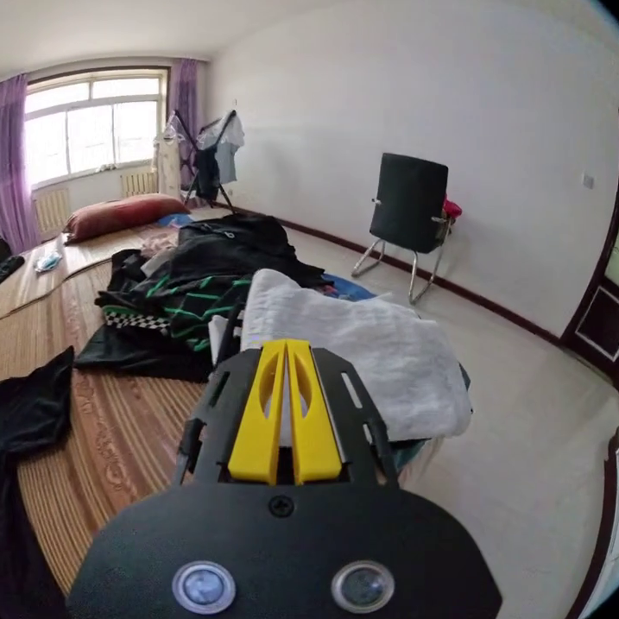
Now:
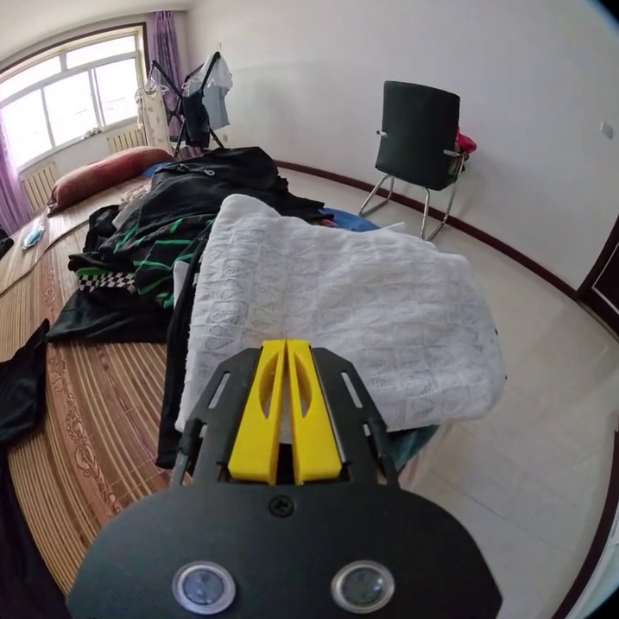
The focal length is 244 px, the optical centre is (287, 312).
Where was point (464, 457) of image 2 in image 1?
[445, 496]
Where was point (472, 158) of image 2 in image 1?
[458, 222]
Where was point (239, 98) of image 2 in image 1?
[248, 156]
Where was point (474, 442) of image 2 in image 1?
[454, 483]
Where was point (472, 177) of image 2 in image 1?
[458, 240]
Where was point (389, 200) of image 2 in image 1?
[381, 262]
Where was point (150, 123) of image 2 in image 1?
[164, 169]
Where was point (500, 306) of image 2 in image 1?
[481, 359]
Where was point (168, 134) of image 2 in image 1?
[179, 182]
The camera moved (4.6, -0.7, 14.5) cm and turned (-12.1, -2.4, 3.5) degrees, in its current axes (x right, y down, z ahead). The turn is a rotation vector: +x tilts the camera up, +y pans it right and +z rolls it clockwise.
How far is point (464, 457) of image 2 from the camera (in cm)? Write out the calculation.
Same point in image 1: (445, 496)
Lens distortion: too large to triangulate
Estimated depth ≈ 83.0 cm
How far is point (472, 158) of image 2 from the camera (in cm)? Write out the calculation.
Same point in image 1: (458, 222)
Lens distortion: too large to triangulate
Estimated depth ≈ 192.9 cm
